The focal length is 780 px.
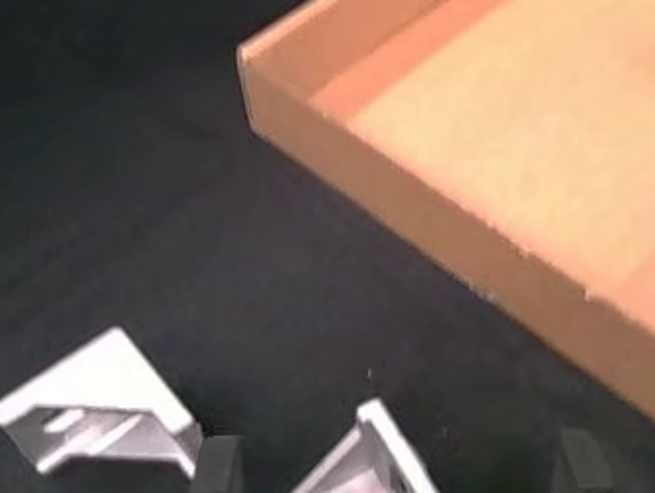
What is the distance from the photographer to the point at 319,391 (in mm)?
248

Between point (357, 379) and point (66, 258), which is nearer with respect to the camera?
point (357, 379)

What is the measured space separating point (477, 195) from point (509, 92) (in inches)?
2.32

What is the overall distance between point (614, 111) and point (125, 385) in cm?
21.9

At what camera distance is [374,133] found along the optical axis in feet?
1.018

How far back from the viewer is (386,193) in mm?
269

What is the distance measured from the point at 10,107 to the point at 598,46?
10.09 inches

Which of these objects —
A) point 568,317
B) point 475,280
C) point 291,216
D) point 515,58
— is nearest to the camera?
point 568,317

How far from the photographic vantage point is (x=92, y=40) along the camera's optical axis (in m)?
0.354

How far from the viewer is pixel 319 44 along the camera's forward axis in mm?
311

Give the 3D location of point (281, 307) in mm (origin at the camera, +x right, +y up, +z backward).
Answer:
(-15, -20, -266)

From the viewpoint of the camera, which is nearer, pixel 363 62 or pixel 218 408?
pixel 218 408

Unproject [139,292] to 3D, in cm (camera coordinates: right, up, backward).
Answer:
(-6.5, -1.5, -27.2)

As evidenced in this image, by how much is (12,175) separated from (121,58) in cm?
7.6

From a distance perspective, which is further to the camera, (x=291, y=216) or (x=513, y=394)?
(x=291, y=216)

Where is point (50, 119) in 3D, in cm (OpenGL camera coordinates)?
(-11.6, 5.3, -32.4)

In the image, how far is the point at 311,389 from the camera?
0.249 m

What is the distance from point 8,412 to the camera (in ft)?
0.689

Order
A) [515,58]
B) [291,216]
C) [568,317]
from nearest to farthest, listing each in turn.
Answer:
[568,317]
[291,216]
[515,58]

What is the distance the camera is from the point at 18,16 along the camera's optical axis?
1.200 feet

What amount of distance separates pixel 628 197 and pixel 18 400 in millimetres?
216

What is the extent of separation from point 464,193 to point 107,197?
0.443 feet

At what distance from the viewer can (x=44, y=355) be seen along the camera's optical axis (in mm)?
259
